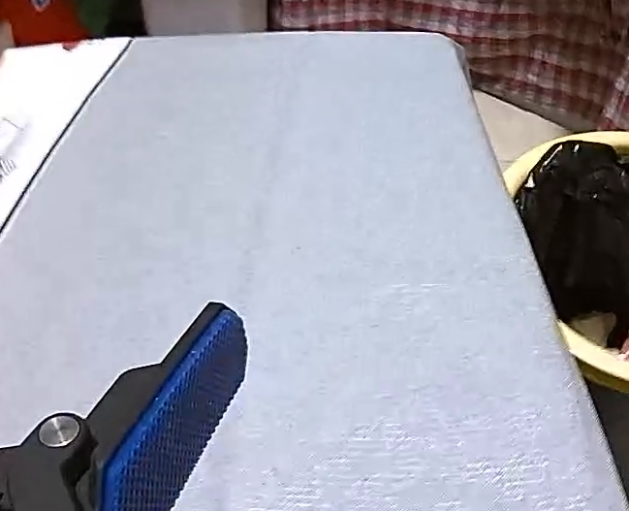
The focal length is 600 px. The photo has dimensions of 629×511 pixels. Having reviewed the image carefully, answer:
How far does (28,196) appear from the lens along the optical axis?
1.403ft

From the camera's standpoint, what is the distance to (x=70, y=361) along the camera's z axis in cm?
32.6

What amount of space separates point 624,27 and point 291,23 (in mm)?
569

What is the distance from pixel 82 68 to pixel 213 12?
13.11 inches

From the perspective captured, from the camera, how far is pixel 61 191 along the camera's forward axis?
1.416 ft

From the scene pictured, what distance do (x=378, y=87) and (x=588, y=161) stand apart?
0.634ft

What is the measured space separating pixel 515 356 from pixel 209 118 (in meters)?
0.32

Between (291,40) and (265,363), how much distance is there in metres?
0.38

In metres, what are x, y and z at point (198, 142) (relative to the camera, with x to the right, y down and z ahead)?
(-0.095, -0.086, 0.467)

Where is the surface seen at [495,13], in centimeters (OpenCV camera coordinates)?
(30.5, -41.8, 93.7)

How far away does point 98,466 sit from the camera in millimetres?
79

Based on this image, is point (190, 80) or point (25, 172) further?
point (190, 80)

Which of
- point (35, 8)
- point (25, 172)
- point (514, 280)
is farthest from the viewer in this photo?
point (35, 8)

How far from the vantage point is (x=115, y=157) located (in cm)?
45.8

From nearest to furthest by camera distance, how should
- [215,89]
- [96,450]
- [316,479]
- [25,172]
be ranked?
[96,450] < [316,479] < [25,172] < [215,89]

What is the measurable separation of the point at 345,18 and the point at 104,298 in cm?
83.5

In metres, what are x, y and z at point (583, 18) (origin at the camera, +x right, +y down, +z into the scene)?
(0.422, -0.375, 0.827)

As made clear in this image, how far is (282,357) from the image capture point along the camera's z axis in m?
0.32

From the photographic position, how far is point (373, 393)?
0.30 m

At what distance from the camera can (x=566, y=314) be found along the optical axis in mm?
587

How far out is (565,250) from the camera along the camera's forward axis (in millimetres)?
491

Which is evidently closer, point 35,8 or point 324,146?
point 324,146

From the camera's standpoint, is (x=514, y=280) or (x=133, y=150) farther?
(x=133, y=150)
